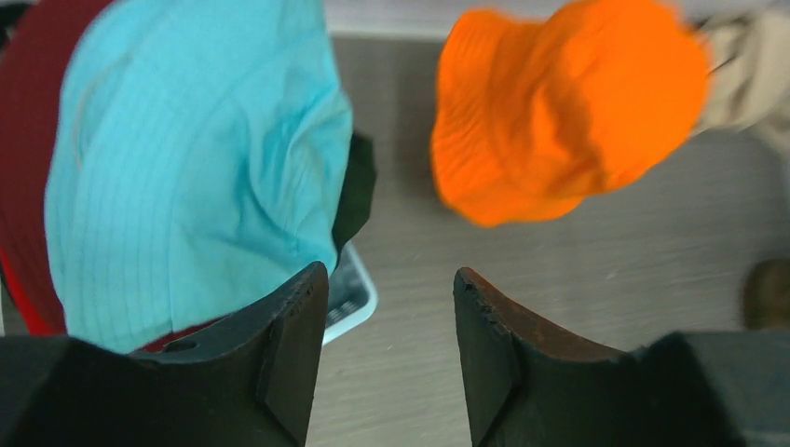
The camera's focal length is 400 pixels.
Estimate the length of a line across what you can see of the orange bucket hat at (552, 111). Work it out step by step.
Actual size: about 19.9 cm
Edges: (435, 122), (707, 98)
Size in pixels = sqrt((707 - 435)^2 + (122 - 98)^2) = 273 px
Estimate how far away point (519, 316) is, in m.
0.094
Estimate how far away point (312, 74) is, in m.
0.266
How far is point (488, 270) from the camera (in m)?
0.463
